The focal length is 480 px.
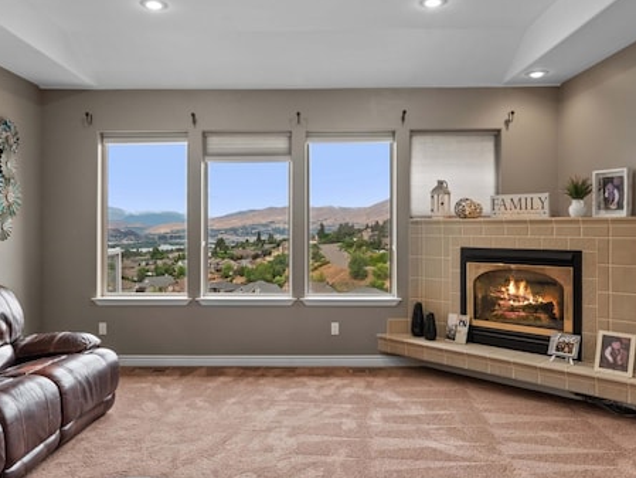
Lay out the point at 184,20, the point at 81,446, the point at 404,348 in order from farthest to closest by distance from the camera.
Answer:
the point at 404,348 → the point at 184,20 → the point at 81,446

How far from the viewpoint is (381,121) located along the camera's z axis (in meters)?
4.60

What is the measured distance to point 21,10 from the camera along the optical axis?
10.5 ft

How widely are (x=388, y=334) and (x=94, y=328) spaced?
286 cm

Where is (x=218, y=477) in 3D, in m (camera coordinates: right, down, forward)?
(-0.53, 1.26, 2.60)

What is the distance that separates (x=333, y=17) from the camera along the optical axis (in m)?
3.51

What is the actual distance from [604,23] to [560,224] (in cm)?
153

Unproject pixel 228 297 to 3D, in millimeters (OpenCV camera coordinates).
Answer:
(-881, 566, 4706)

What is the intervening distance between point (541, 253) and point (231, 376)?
9.46 feet

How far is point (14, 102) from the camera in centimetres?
407

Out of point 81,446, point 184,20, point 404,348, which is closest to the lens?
point 81,446

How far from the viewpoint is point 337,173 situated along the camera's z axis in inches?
186

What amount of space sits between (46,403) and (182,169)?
2614 mm

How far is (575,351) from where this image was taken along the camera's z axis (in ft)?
12.4

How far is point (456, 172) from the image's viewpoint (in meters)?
4.68

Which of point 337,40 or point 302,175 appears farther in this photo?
point 302,175

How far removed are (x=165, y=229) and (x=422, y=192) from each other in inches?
102

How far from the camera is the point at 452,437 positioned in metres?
3.13

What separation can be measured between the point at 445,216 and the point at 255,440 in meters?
2.65

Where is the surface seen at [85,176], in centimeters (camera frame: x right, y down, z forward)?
(-227, -61, 459)

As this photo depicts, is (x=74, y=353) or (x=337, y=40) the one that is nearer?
(x=74, y=353)

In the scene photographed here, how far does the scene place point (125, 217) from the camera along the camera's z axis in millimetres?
4777
